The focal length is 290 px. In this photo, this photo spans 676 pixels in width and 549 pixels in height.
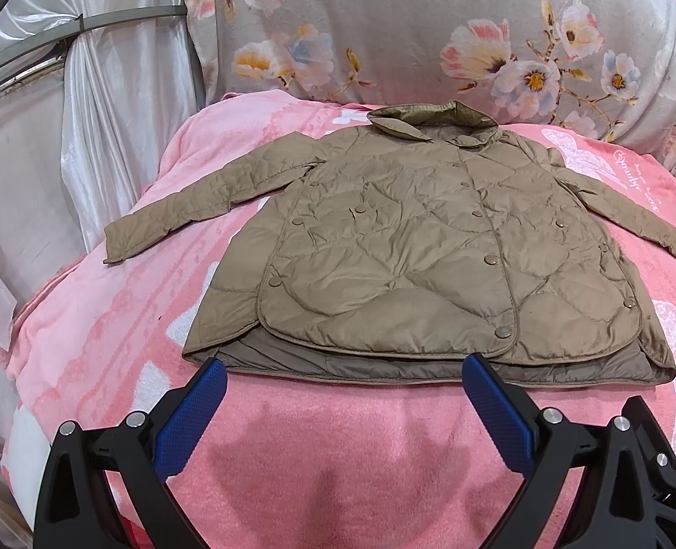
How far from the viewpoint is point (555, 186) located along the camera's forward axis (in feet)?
1.136

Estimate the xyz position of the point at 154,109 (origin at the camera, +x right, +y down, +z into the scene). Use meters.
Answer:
(-0.434, -0.387, 0.491)

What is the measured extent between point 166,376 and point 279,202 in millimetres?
254

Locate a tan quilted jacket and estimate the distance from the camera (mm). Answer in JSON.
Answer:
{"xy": [417, 259], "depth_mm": 263}

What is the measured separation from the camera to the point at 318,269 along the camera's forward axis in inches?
10.70

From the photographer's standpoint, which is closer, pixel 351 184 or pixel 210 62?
pixel 351 184

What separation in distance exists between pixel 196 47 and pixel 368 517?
2.932 ft

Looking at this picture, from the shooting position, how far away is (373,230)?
12.03 inches

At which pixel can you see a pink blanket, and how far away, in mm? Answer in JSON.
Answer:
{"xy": [343, 460], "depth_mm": 172}

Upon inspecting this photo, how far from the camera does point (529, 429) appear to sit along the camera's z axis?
0.191 feet

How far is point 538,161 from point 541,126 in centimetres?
34.3

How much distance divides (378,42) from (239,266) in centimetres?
60.9

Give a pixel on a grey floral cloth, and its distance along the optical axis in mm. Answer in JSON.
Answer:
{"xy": [436, 39], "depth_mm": 455}

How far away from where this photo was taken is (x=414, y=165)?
0.403 metres

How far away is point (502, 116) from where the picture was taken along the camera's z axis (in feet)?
1.934

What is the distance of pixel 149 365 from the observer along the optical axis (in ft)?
0.758

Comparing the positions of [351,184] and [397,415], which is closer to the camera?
[397,415]

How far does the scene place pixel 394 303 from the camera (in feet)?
0.746

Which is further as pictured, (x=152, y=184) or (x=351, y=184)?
(x=152, y=184)

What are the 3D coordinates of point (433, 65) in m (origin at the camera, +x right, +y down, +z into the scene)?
(0.222, -0.490, 0.517)
